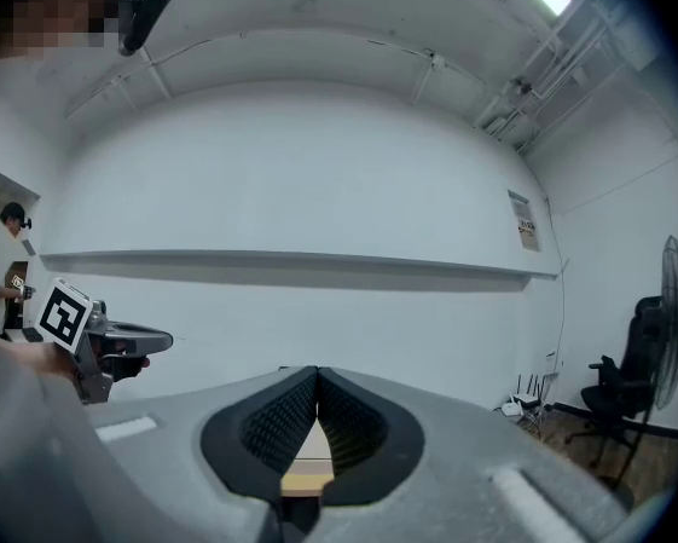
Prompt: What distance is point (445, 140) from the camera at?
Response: Around 1198 millimetres

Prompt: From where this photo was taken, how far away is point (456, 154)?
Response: Around 1186 millimetres

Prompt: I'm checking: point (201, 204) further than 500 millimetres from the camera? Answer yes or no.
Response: Yes

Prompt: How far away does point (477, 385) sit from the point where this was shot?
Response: Around 1033 millimetres

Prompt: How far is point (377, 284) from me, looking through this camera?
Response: Around 1040 millimetres

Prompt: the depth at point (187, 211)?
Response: Around 788 millimetres

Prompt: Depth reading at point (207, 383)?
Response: Around 787 millimetres

